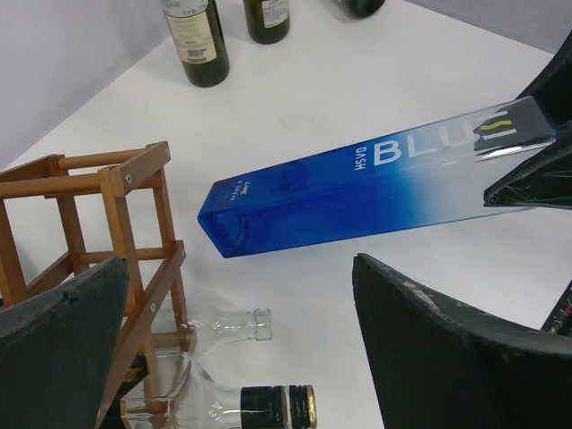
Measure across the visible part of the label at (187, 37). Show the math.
Real size ≈ 5.7 cm
Opposite edges: (174, 41), (210, 31)
Size in pixels = √((210 - 174)² + (41 - 31)²) = 37 px
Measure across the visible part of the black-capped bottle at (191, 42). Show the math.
Real size ≈ 7.1 cm
Opposite edges: (175, 46), (222, 35)
Size in pixels = √((222 - 175)² + (46 - 35)²) = 48 px
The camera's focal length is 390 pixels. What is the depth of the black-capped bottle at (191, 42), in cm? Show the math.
Distance from the camera = focal length × real size / size in pixels = 390 × 7.1 / 48 = 57.7 cm
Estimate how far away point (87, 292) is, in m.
0.110
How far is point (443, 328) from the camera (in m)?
0.081
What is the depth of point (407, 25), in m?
0.629
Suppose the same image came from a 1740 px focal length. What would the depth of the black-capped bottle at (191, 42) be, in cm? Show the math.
Distance from the camera = focal length × real size / size in pixels = 1740 × 7.1 / 48 = 257.4 cm
